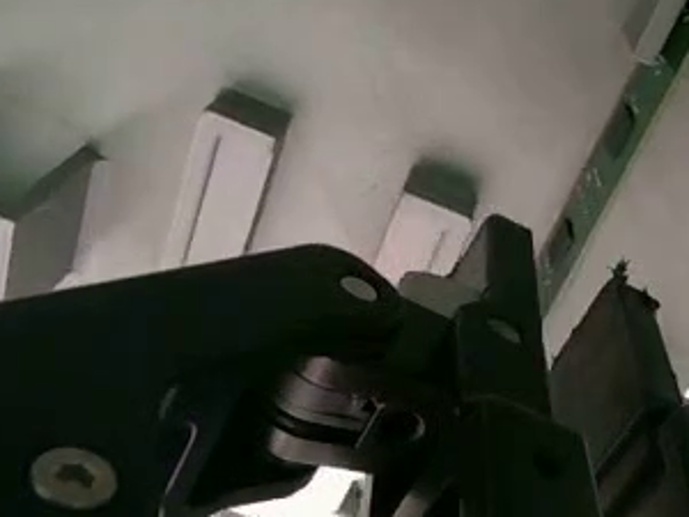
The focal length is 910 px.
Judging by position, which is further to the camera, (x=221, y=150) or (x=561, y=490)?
(x=221, y=150)

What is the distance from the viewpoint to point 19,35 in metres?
0.223

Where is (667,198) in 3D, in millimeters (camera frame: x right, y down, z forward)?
(76, -14, 208)

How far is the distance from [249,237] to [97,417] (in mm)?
151

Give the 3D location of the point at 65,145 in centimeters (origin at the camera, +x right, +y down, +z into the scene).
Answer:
(-6.5, -2.6, 23.4)

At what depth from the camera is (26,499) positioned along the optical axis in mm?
69

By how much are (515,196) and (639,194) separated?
2.9cm

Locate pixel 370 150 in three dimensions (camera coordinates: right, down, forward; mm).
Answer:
(7, -25, 217)

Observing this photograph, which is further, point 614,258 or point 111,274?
point 111,274

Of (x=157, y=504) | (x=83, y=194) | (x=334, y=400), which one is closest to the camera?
(x=157, y=504)

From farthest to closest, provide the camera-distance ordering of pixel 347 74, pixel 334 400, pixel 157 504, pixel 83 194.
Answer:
pixel 83 194 > pixel 347 74 > pixel 334 400 > pixel 157 504

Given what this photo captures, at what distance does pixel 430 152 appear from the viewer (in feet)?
0.705

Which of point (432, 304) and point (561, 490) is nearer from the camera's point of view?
point (561, 490)

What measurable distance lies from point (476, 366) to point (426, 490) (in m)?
0.015

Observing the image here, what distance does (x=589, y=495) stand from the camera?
8.5 centimetres

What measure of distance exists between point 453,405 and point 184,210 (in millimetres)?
134

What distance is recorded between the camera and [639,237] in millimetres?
214

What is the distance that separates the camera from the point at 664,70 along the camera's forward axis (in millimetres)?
181

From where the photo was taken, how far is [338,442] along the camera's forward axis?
109mm

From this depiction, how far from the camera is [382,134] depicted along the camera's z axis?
215 millimetres

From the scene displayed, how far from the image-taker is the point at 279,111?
0.714 ft

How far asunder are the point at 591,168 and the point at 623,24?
33 mm
